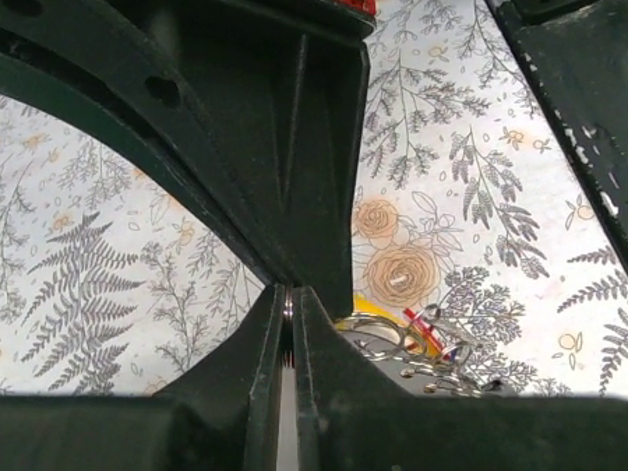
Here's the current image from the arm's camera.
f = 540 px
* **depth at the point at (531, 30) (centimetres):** 36.0
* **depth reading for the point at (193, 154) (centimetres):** 13.3
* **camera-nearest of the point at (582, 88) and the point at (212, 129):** point at (212, 129)
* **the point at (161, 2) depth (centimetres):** 12.2
